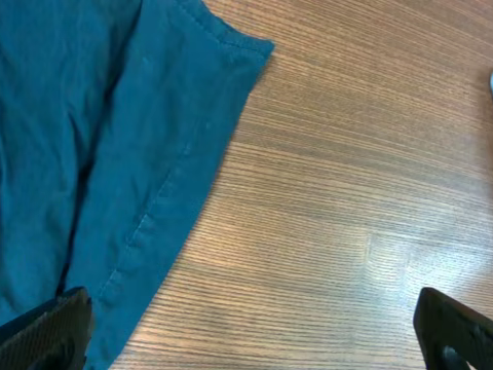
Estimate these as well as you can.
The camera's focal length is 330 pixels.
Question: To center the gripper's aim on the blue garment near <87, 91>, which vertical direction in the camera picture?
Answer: up

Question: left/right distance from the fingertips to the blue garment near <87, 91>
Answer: left 89 millimetres

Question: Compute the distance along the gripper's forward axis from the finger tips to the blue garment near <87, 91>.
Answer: approx. 109 millimetres

